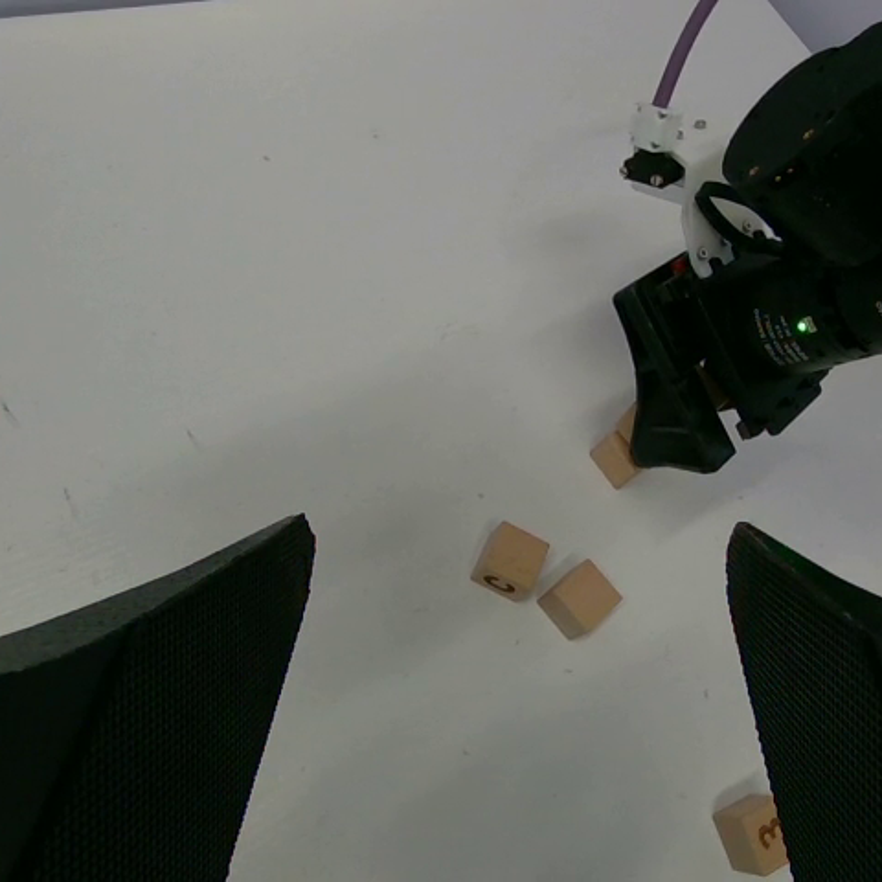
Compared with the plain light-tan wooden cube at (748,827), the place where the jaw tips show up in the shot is higher.
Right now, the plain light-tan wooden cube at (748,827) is 0.312 meters from the gripper tips.
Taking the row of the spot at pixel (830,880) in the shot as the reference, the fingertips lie above it.
